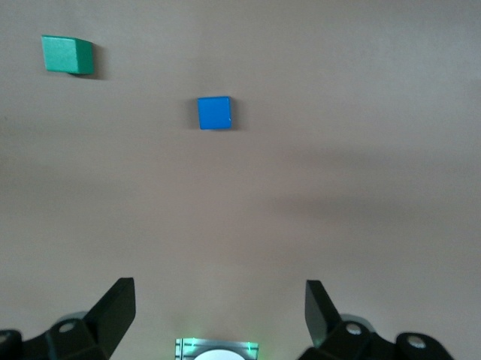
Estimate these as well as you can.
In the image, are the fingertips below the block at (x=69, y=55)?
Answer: Yes.
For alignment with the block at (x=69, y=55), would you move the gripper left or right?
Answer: Left.
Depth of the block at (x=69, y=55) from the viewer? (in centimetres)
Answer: 42.6 centimetres.
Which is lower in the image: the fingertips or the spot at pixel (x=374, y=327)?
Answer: The spot at pixel (x=374, y=327).
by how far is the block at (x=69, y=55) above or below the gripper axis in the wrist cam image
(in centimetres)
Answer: Up 21.3 centimetres.
